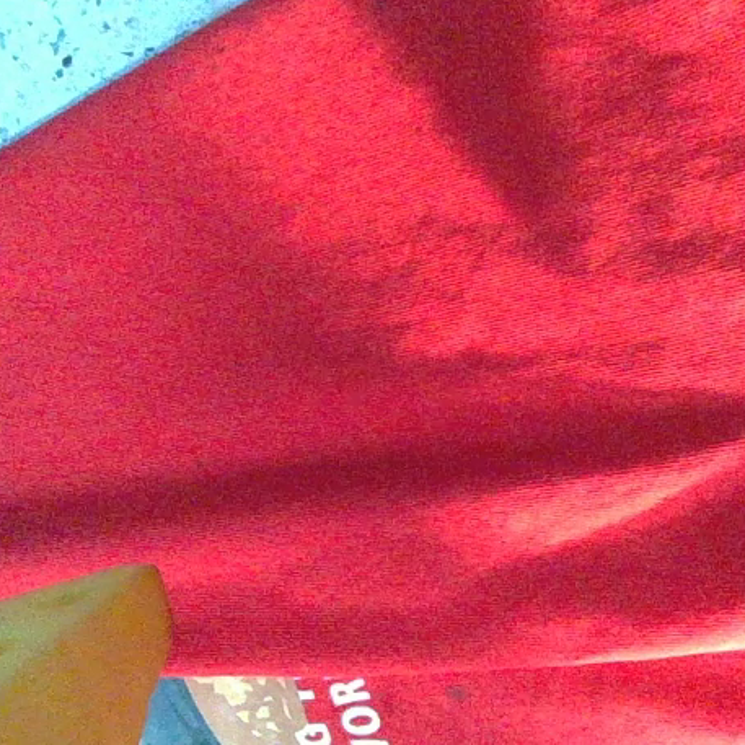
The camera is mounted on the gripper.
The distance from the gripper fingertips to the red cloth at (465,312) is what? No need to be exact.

~5 cm

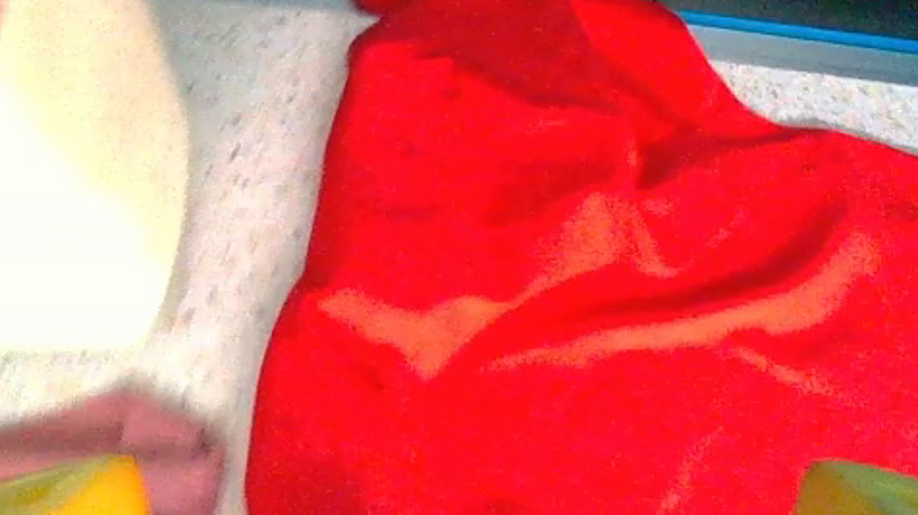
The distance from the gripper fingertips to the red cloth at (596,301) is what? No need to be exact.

~24 cm

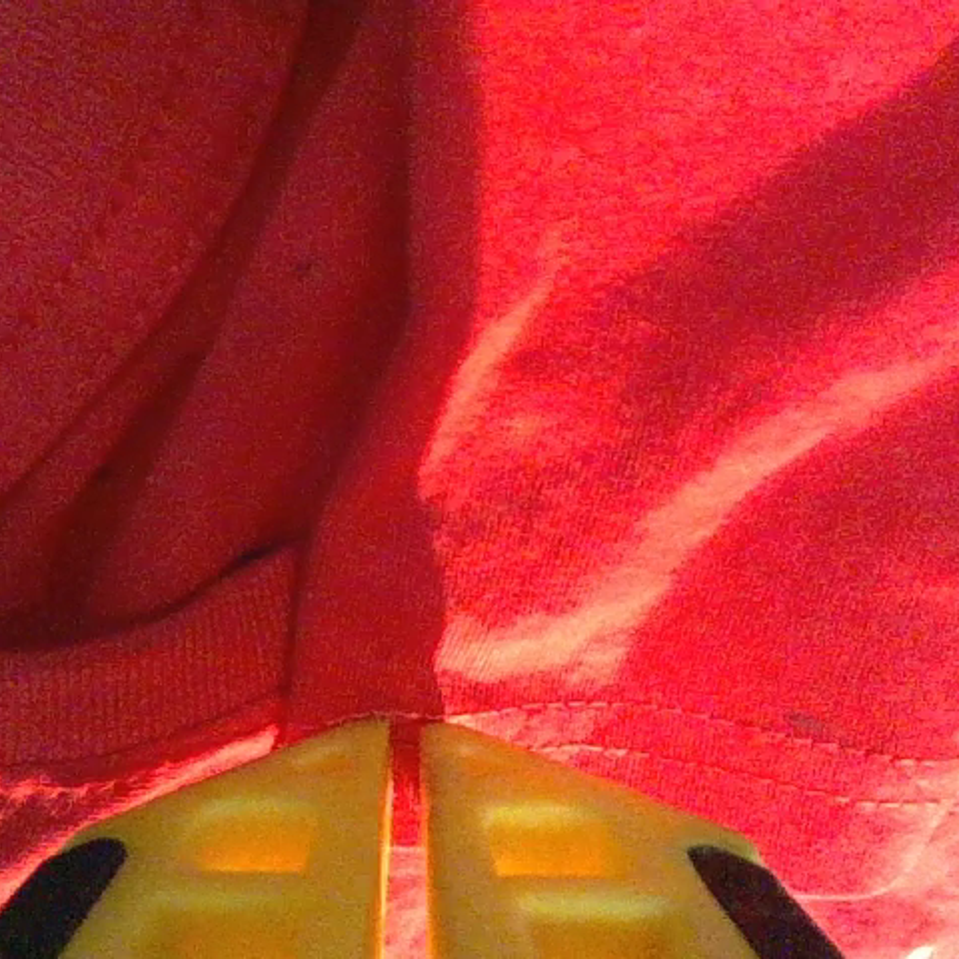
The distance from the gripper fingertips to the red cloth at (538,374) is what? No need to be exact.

~5 cm

